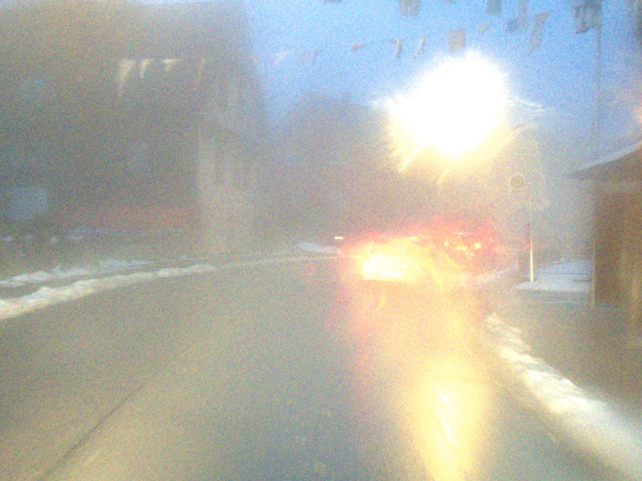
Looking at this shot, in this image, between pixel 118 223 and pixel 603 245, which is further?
pixel 118 223

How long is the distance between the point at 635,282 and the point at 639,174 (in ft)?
9.87

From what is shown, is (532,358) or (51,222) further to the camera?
(51,222)

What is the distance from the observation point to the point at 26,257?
61.7 ft

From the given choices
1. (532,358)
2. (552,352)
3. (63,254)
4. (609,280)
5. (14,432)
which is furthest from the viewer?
(63,254)

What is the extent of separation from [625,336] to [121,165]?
23683 mm

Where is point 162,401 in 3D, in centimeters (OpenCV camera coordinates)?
(-137, 132, 767)

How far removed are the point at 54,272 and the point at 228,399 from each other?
1293cm

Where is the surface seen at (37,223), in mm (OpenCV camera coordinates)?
(-7148, -415, 22307)

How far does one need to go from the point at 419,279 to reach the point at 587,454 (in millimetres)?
15634

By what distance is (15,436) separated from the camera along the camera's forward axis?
19.6ft

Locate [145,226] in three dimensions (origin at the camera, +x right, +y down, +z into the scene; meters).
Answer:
(-6.43, -0.49, 32.46)

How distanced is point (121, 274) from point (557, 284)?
1203 centimetres

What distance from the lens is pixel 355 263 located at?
881 inches

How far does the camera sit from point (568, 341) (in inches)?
482

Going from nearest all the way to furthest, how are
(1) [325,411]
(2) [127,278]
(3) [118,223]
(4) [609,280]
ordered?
(1) [325,411] → (4) [609,280] → (2) [127,278] → (3) [118,223]

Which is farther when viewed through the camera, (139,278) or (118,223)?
(118,223)

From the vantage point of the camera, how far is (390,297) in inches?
871

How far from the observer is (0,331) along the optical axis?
11.3 meters

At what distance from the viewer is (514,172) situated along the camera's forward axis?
82.4 feet

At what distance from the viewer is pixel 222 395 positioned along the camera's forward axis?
8.01 meters

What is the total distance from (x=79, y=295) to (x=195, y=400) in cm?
871

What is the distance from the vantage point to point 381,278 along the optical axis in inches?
875
